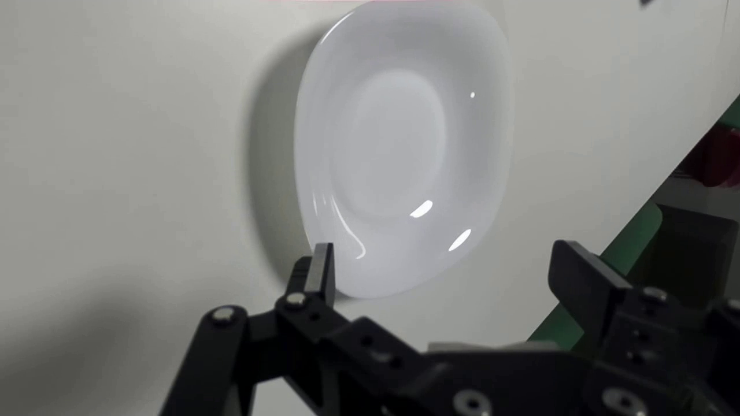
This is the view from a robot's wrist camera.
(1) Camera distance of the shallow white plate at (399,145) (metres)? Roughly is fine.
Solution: 0.31 m
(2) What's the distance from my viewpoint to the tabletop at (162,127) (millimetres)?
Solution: 212 mm
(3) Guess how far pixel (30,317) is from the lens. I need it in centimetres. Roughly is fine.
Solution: 20 cm
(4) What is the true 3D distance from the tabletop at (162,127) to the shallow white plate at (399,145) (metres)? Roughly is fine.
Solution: 0.17 m
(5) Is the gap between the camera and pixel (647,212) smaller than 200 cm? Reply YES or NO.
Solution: YES
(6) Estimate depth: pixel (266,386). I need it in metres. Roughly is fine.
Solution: 0.30 m
